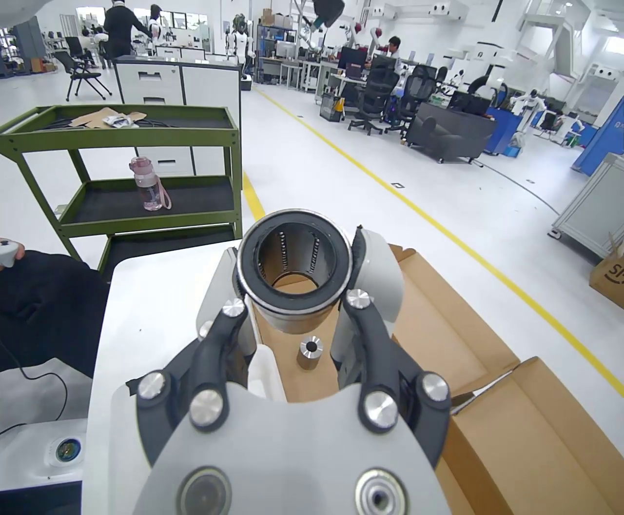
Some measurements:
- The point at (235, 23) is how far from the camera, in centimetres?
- 446.6 cm
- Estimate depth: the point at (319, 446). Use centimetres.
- 5.0 cm
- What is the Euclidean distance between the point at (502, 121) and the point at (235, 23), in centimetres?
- 527.2 cm
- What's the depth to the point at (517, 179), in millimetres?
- 2956 mm
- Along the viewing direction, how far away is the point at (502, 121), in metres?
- 3.312 m
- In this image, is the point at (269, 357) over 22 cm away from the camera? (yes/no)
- Yes
